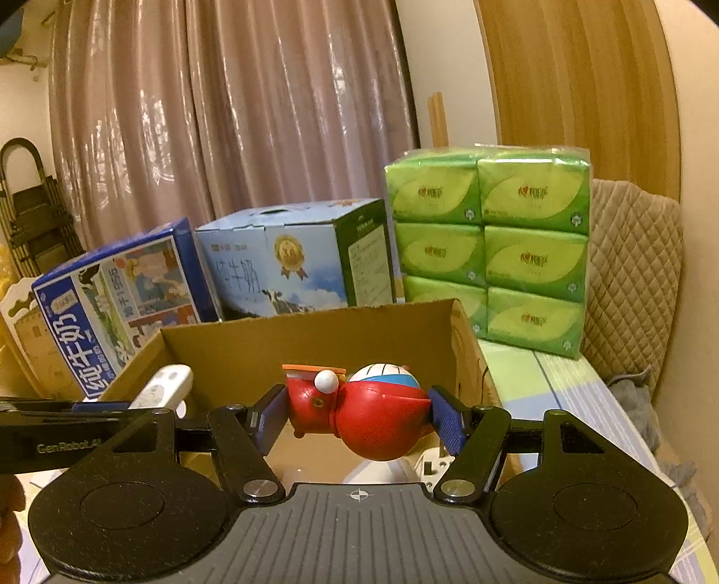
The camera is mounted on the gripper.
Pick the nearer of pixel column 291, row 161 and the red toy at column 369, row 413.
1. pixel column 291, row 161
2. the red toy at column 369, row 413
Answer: 2
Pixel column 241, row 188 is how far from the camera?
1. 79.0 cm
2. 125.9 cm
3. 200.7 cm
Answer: 2
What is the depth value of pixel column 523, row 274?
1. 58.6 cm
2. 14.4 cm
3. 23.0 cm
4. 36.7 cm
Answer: 4
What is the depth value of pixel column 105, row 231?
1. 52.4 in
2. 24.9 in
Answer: 1
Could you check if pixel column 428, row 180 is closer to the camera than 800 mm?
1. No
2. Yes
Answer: 2
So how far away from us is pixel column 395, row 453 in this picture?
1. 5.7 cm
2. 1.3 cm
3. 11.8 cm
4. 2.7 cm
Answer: 3
